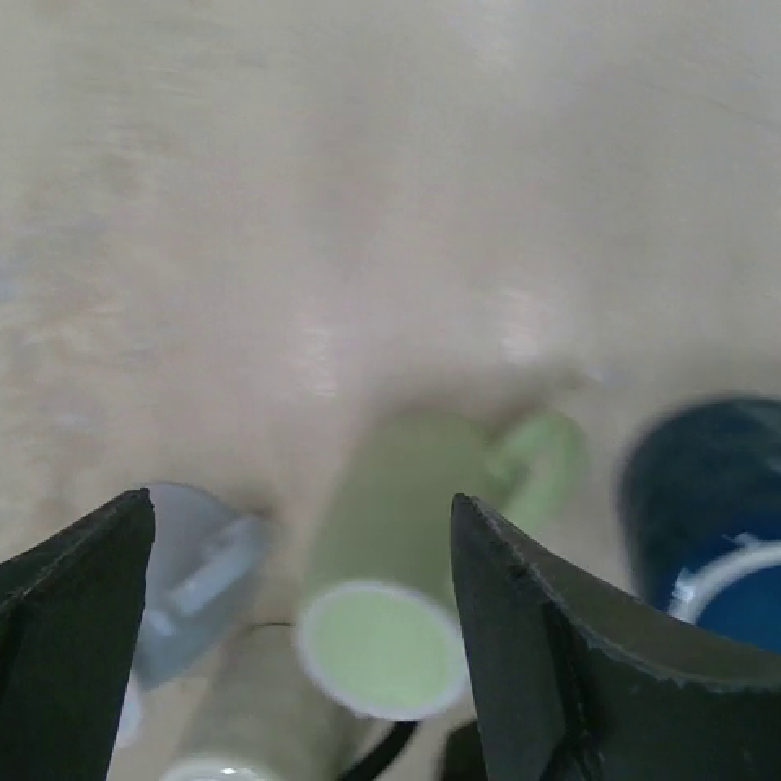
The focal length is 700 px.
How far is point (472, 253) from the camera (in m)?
0.269
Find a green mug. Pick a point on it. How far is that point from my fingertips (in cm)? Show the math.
Where the fingertips would meet: pixel (301, 511), depth ≈ 14.8 cm
Green mug: pixel (378, 638), depth ≈ 22.2 cm
Ahead = object depth − fingertip depth = 22.2 − 14.8 = 7.4 cm
Right of the fingertips ≈ 2.0 cm
Down from the fingertips ≈ 5.3 cm
Straight-line distance = √(ahead² + right² + down²) = √(7.4² + 2.0² + 5.3²) = 9.3 cm
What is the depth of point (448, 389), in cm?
29.3
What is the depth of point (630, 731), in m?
0.059
